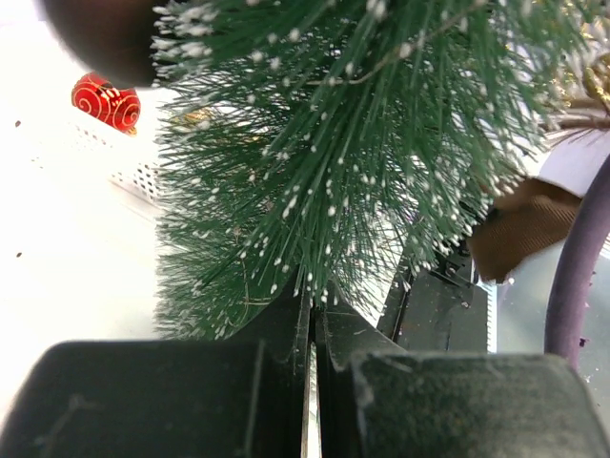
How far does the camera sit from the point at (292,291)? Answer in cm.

11.2 centimeters

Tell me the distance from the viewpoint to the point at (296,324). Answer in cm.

8.7 centimeters

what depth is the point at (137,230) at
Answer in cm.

40.9 centimeters

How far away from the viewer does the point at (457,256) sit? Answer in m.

0.570 meters

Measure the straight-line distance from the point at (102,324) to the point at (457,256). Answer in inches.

18.8 inches

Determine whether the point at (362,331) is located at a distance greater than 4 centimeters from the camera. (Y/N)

Y

